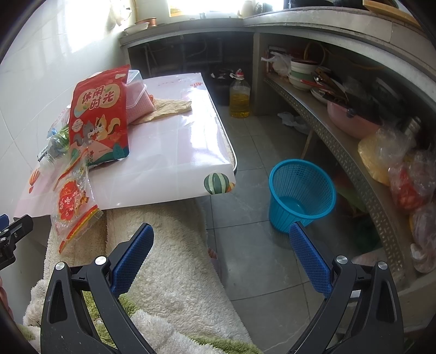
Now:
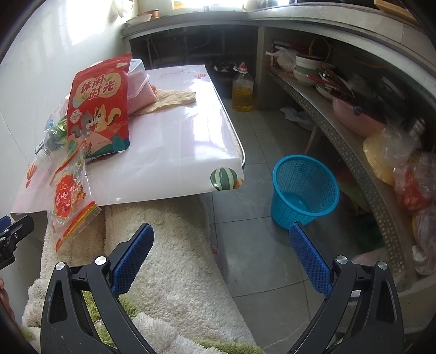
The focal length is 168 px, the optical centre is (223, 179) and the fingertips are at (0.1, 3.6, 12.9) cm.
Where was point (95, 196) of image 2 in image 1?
[97, 200]
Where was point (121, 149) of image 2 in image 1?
[121, 157]
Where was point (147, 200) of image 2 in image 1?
[146, 204]
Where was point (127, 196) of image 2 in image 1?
[127, 201]
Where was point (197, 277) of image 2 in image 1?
[193, 275]
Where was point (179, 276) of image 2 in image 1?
[176, 275]
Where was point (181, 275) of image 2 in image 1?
[177, 274]
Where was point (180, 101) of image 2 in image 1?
[176, 110]
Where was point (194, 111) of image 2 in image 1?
[190, 120]
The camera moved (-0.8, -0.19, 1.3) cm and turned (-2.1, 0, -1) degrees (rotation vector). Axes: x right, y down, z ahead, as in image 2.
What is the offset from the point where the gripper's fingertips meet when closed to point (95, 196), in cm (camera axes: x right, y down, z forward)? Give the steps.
In image 1: (97, 200)
Lens distortion: too large to triangulate
Estimated depth ≈ 16.9 cm
Right of the camera ≈ -16.6 cm
Down from the camera ≈ 2.2 cm
From the fingertips = (right, down, depth) − fingertips = (-16.6, 2.2, 16.9) − (0.1, 3.6, 12.9) = (-16.7, -1.4, 4.0) cm
Between the fingers? no
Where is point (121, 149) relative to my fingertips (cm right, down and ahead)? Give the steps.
In image 1: (121, 157)
Lens distortion: too large to triangulate
Estimated depth ≈ 20.8 cm
Right of the camera ≈ -14.9 cm
Down from the camera ≈ -4.4 cm
From the fingertips = (right, down, depth) − fingertips = (-14.9, -4.4, 20.8) − (0.1, 3.6, 12.9) = (-15.0, -8.0, 7.9) cm
Between the fingers? no
